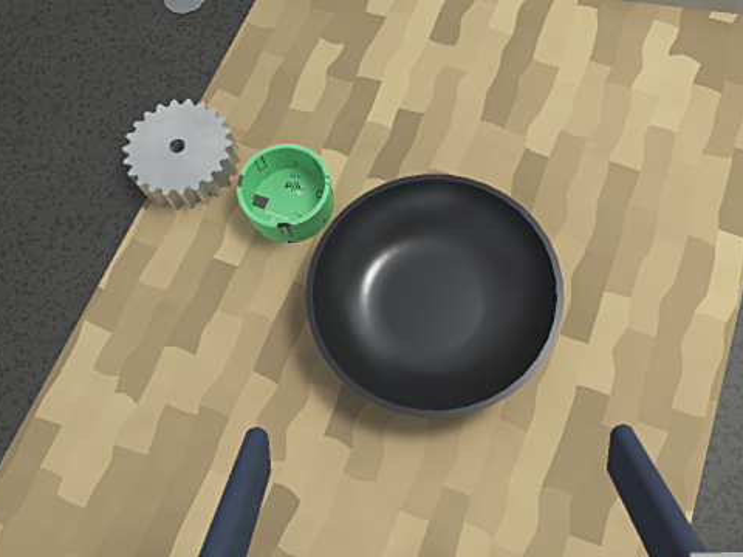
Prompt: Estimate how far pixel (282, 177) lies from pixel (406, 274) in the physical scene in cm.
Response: 8.3 cm

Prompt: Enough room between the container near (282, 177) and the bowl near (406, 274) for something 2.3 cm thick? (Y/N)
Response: N

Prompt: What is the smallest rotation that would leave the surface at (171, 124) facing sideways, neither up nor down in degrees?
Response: 90°

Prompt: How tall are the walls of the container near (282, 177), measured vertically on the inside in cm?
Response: 1.9 cm

